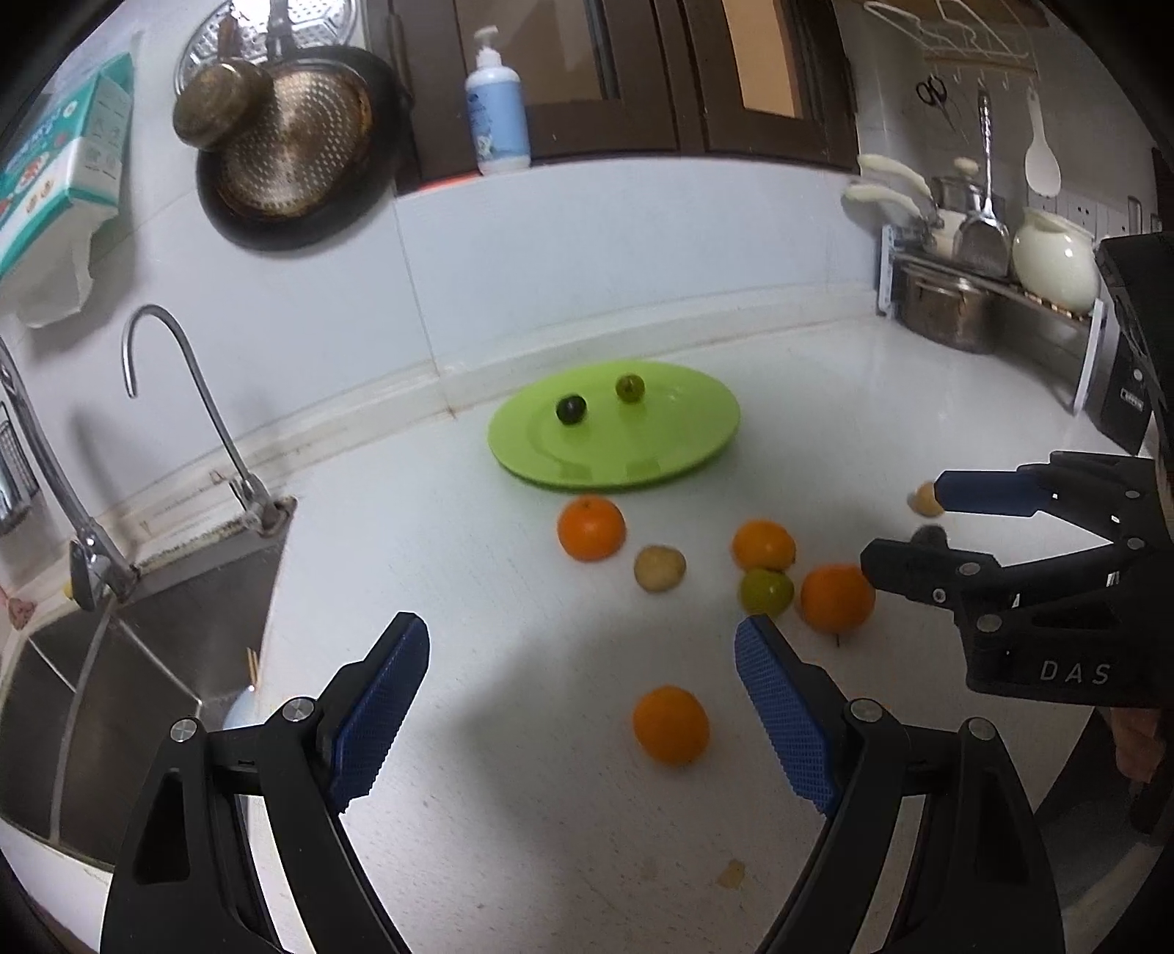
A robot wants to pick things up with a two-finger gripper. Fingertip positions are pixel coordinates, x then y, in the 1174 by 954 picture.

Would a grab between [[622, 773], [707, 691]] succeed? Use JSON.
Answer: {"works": true}

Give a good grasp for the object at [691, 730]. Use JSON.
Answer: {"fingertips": [[609, 733], [731, 735]]}

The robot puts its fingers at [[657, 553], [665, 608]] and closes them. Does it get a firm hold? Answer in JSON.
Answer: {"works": true}

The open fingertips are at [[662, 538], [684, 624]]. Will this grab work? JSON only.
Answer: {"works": true}

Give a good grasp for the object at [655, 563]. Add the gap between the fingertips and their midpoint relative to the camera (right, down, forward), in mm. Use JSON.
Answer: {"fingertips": [[657, 540], [674, 624]], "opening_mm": 64, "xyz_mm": [47, 45, 249]}

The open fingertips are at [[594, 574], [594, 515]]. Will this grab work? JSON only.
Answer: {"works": true}

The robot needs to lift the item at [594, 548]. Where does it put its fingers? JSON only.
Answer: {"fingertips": [[536, 554], [652, 534]]}

